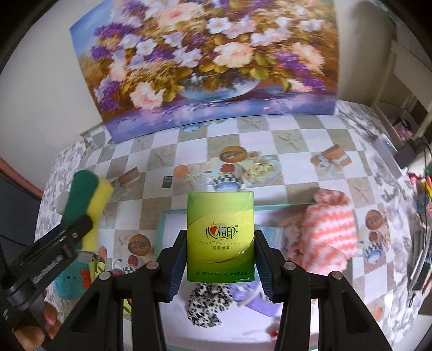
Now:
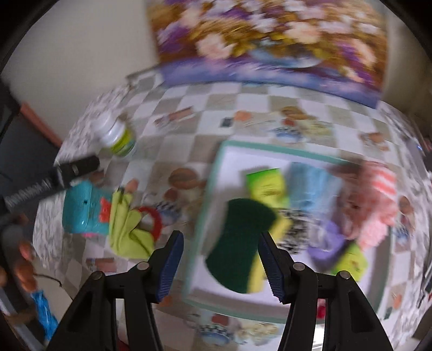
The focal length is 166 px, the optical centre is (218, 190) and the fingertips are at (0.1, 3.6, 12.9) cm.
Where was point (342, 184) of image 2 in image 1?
[285, 233]
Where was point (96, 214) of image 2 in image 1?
[80, 284]
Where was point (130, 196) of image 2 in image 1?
[102, 263]
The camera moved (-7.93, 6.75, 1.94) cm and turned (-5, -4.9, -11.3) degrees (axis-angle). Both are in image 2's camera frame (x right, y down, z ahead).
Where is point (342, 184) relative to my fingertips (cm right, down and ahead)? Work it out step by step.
In image 1: (285, 233)
Lens distortion: too large to triangulate
Depth ~ 19.5 cm
Right of the camera ~ 18.2 cm
Down from the camera ~ -0.9 cm
From the fingertips = (right, down, depth) - fingertips = (18.2, -0.9, 19.5) - (0.1, 3.6, 12.9) = (18.1, -4.5, 6.6) cm
Between the fingers? no
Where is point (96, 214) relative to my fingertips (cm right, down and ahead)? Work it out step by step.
In image 1: (80, 284)
Lens distortion: too large to triangulate
Depth ~ 20.4 cm
Right of the camera ~ -18.8 cm
Down from the camera ~ 3.7 cm
From the fingertips = (right, down, depth) - fingertips = (-18.8, 3.7, 20.4) - (0.1, 3.6, 12.9) = (-18.9, 0.1, 7.5) cm
Between the fingers? no
